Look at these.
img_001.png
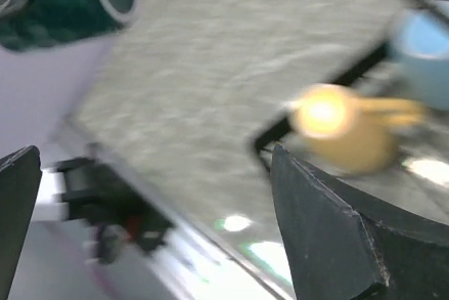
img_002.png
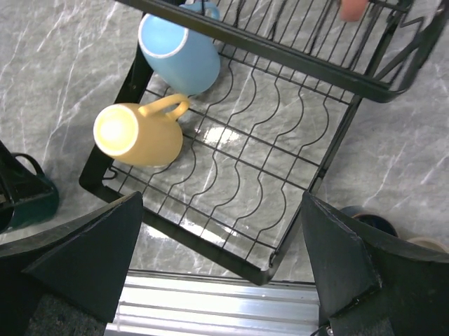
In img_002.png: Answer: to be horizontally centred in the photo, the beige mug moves right.
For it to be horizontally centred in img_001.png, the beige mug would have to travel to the left.
